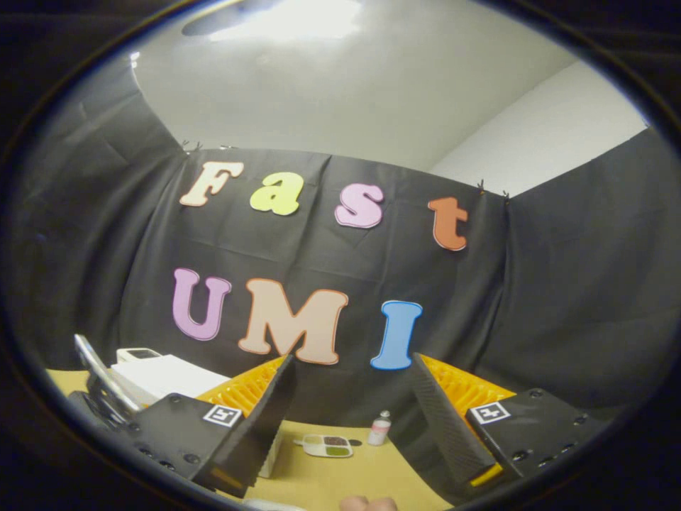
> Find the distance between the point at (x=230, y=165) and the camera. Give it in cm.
Around 99.4 centimetres
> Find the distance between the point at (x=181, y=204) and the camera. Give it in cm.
Around 88.3 centimetres
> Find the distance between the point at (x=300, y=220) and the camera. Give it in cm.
Around 89.1 centimetres
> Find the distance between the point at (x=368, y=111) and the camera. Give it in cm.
Around 185.8 centimetres
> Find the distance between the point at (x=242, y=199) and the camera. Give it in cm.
Around 91.6 centimetres
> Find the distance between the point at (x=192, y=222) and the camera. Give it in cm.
Around 85.4 centimetres
